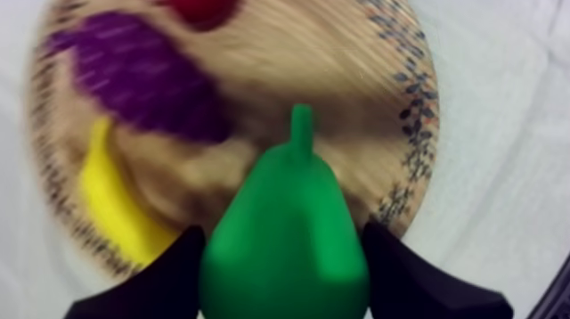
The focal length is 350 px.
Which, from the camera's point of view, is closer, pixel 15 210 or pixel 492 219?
pixel 492 219

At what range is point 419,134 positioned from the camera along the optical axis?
0.702 feet

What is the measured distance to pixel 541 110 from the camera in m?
0.211

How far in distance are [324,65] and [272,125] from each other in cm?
5.3

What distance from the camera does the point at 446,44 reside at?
0.686ft

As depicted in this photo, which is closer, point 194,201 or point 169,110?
point 169,110

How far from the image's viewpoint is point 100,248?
260 millimetres

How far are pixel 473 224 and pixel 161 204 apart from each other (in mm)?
243

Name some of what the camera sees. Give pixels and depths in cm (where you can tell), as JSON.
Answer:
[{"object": "green pear", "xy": [283, 249]}, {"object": "round wooden board", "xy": [400, 105], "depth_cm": 21.2}, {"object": "banana", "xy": [114, 208], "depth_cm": 22.1}]

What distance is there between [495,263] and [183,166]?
0.871ft

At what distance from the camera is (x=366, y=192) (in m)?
0.230

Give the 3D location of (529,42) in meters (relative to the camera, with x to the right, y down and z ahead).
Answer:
(0.185, -0.088, 0.200)

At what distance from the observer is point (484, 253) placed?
0.788ft

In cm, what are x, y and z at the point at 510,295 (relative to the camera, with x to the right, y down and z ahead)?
(20.6, 12.4, 24.7)

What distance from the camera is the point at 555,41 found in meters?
0.197

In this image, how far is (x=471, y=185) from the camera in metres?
0.230

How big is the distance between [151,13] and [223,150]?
0.112m
